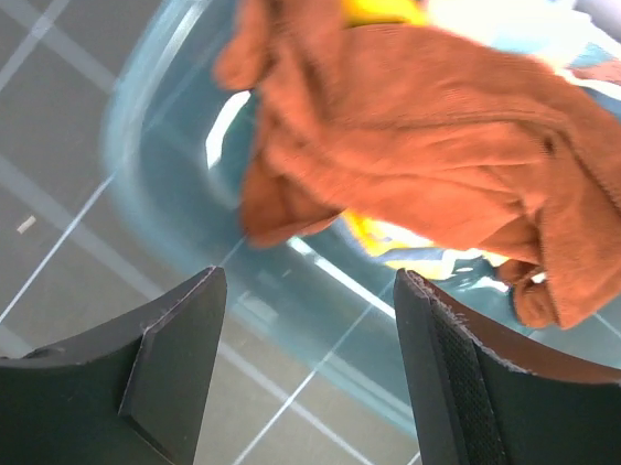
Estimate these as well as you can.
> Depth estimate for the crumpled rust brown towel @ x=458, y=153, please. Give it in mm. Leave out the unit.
235
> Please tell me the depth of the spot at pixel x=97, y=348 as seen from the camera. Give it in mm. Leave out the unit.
76
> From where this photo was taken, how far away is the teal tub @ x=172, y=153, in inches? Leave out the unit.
12.8
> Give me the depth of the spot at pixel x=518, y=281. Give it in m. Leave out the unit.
0.304
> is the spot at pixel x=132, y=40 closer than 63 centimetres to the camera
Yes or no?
yes
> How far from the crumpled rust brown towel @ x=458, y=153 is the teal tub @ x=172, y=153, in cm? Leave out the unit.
20.7
